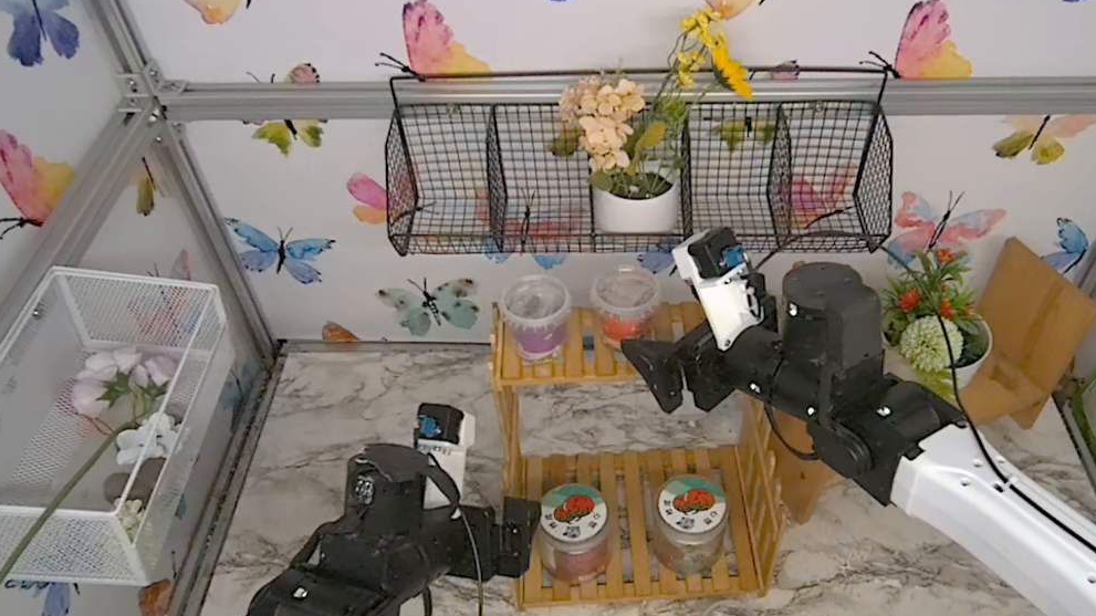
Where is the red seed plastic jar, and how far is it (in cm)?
(623, 301), 80.2 cm
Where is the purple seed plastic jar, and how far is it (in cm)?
(536, 308), 79.9 cm
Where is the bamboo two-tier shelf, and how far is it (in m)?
(686, 522), 0.919 m
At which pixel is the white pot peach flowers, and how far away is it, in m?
(633, 143), 0.878 m
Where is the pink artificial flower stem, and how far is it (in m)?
(122, 387), 0.758 m
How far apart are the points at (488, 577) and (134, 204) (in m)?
0.657
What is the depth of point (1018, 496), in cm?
52.9
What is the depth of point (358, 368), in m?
1.216
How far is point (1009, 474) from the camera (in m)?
0.542
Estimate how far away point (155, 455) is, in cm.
71.9
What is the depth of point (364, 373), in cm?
120.8
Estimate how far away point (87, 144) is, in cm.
88.5
